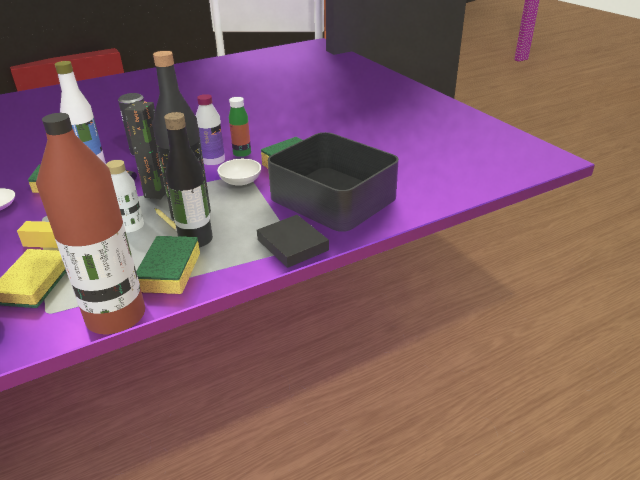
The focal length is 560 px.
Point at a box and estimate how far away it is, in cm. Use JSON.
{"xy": [292, 240], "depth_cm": 94.9}
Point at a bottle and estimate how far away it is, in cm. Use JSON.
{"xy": [210, 131], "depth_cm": 119.2}
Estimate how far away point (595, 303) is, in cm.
176.9
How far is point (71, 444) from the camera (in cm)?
138.2
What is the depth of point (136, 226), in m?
1.02
